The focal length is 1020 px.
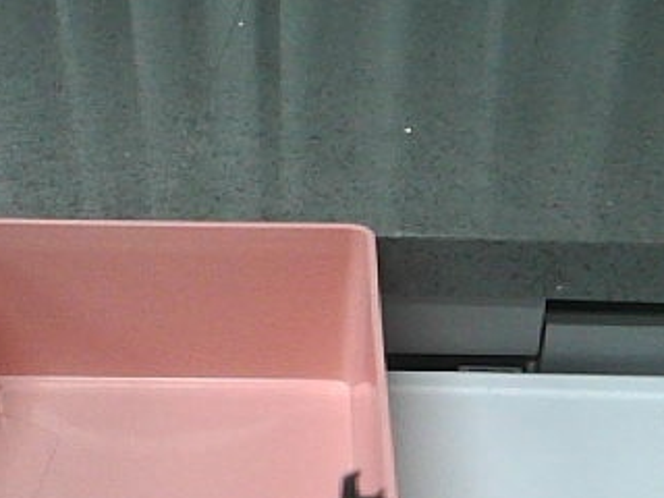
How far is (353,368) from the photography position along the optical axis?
1.866 feet

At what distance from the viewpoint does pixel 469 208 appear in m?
0.62

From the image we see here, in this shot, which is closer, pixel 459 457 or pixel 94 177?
pixel 459 457

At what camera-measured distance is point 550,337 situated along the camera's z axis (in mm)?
621

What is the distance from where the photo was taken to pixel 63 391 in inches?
23.23

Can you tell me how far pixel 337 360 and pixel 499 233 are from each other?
119mm

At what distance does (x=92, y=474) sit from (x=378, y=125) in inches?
13.33

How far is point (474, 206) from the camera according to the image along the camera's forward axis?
61.9 cm

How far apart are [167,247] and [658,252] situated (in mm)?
276

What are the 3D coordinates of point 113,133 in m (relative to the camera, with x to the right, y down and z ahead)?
(-0.152, -0.079, 0.712)

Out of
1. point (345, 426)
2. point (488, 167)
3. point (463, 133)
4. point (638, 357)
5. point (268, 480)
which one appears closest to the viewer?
point (268, 480)

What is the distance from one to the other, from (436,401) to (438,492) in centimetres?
7.9

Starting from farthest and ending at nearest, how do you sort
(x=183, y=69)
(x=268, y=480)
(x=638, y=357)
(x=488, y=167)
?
1. (x=183, y=69)
2. (x=488, y=167)
3. (x=638, y=357)
4. (x=268, y=480)

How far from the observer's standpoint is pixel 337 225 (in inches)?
22.17

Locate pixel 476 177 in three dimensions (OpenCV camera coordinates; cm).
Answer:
(9.3, -4.6, 66.1)

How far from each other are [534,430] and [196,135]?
0.31 m

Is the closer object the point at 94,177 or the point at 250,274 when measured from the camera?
the point at 250,274

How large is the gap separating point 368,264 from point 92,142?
256 millimetres

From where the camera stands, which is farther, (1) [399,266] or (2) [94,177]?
(2) [94,177]

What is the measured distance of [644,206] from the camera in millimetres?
624

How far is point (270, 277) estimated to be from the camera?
57.1 cm

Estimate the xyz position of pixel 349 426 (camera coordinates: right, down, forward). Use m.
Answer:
(0.010, 0.099, 0.568)

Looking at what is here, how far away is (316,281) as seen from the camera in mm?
573
